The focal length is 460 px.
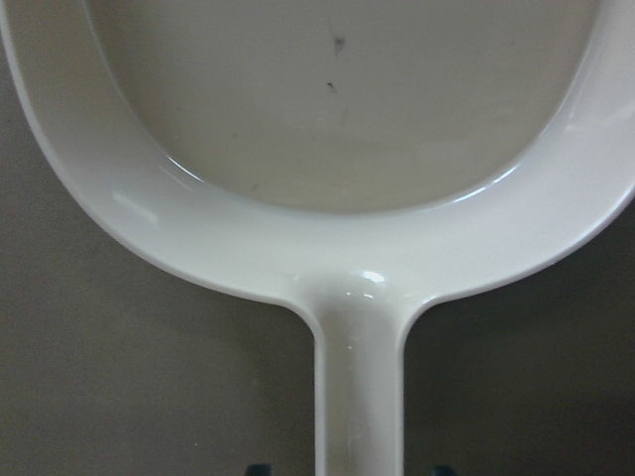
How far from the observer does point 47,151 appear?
168 mm

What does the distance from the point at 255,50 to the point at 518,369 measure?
18.2 cm

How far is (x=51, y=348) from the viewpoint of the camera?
20.4cm

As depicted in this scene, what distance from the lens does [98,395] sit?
0.678ft

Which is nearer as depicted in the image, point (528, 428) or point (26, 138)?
point (26, 138)

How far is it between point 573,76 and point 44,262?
9.34 inches

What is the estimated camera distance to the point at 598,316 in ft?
0.70

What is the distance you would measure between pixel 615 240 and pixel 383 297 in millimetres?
113

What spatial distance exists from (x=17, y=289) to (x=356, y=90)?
0.17m

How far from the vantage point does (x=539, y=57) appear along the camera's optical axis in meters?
0.19

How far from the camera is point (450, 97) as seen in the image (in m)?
0.19

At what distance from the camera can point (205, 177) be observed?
19.5 cm

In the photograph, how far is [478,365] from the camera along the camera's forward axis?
0.21m

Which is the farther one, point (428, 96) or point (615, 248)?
point (615, 248)

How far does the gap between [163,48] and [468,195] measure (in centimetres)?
13.9

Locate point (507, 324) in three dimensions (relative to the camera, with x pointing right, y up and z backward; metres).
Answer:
(0.087, -0.039, -0.212)

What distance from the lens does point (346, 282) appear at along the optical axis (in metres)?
0.19

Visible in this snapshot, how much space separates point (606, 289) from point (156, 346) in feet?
0.68

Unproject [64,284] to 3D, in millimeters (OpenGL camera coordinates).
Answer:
(-110, -19, -201)

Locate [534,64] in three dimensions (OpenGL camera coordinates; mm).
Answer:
(88, 72, -188)

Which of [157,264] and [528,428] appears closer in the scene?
[157,264]
